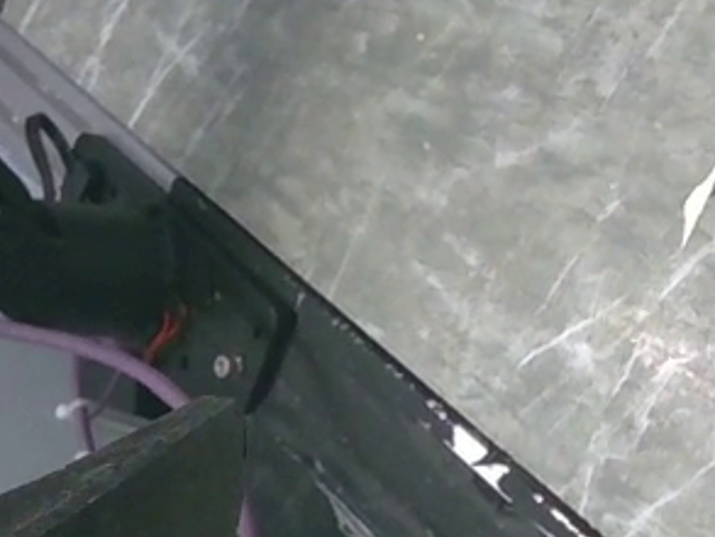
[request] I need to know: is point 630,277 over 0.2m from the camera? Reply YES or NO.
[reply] YES
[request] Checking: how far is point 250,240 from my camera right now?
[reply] 50.5cm or so.
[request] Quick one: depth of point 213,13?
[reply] 53.5cm.
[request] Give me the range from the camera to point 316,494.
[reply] It's roughly 45.3cm from the lens.
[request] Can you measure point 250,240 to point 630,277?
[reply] Roughly 21.1cm.
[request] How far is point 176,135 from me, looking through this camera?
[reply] About 55.4cm.
